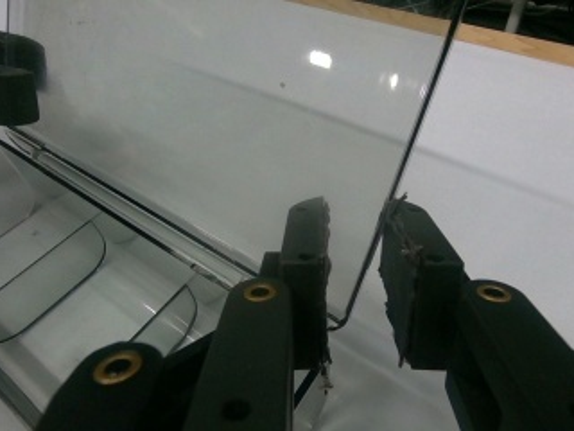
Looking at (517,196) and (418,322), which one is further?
(517,196)

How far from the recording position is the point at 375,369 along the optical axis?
14.3 centimetres

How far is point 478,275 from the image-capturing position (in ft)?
0.537

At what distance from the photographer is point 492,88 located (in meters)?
0.254

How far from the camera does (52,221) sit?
21.0 cm

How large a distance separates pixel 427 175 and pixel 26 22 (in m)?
0.206

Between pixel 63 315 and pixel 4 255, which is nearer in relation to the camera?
pixel 63 315

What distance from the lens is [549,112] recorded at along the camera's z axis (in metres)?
0.233

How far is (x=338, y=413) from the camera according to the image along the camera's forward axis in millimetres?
134

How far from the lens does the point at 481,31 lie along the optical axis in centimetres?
32.1

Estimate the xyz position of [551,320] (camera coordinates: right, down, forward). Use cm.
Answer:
(10.5, 4.2, 14.7)

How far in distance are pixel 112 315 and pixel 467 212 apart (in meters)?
0.169

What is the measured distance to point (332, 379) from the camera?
14.2cm

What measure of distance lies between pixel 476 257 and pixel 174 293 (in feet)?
0.439

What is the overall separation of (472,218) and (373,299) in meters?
0.068

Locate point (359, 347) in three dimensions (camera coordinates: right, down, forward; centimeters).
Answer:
(2.8, 5.1, 14.9)

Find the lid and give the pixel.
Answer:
(232, 108)
